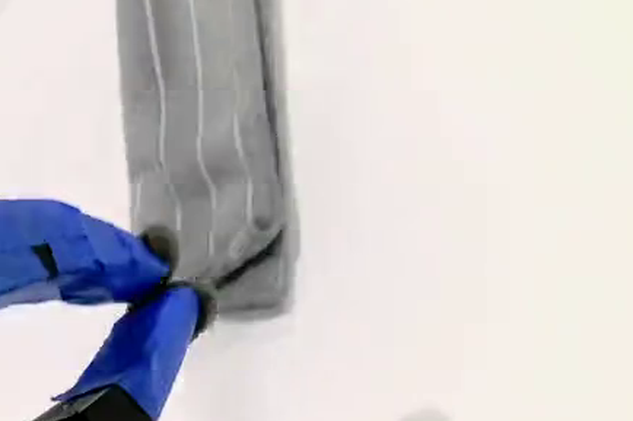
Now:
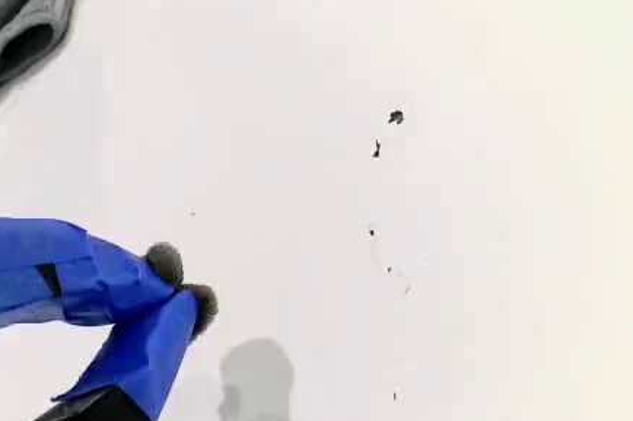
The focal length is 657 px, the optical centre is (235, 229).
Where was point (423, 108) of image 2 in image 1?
out of view
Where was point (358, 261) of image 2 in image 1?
out of view
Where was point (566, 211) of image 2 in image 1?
out of view
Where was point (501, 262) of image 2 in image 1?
out of view
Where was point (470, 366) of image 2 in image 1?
out of view
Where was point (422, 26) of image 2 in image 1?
out of view
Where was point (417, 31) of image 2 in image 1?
out of view
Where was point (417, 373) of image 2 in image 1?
out of view
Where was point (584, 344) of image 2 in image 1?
out of view
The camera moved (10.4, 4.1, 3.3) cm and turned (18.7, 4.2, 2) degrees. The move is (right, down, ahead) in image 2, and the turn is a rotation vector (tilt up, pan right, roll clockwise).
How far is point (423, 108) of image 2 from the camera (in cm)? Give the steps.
Match in image 1: out of view, so can't triangulate
Depth by eye ≈ 15.0 cm
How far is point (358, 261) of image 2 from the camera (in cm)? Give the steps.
Match in image 1: out of view, so can't triangulate
Depth by eye ≈ 14.7 cm
